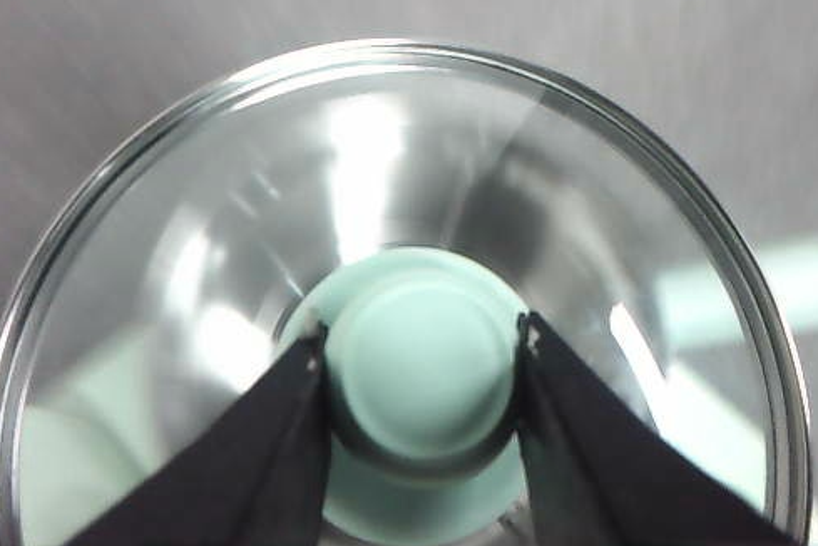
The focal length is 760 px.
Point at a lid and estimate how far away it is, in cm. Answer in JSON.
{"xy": [275, 186], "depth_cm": 17.8}
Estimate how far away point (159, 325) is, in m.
0.170
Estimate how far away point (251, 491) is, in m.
0.079
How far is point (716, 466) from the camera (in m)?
0.273
